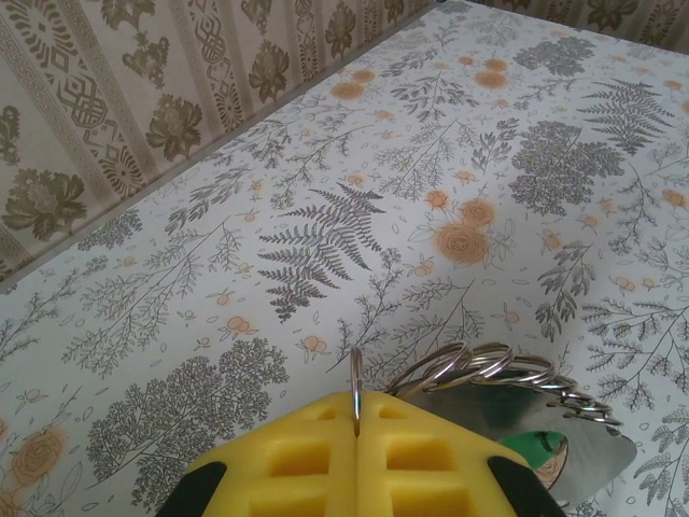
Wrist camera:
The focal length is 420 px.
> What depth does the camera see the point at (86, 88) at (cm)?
35 centimetres
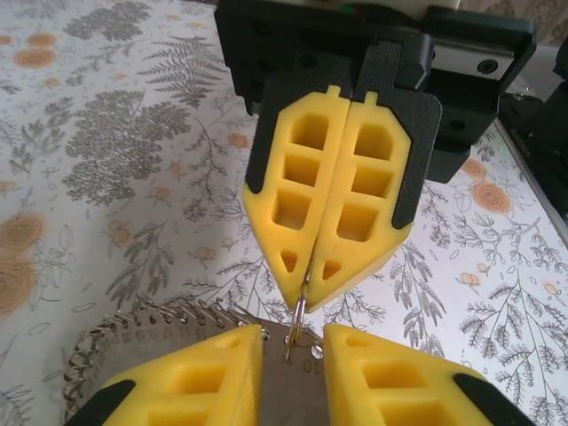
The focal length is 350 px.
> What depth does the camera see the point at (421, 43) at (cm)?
10 centimetres
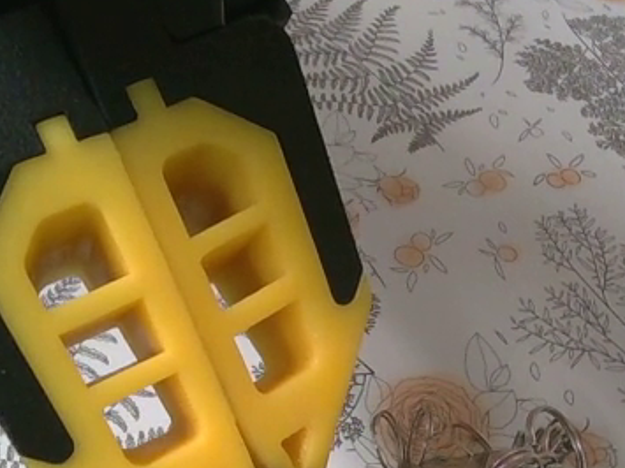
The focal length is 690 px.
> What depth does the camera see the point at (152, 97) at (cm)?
8 centimetres
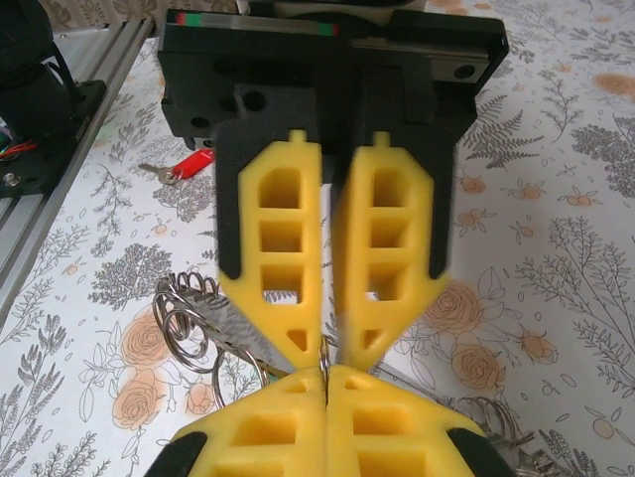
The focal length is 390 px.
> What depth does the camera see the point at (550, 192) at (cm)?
30 centimetres
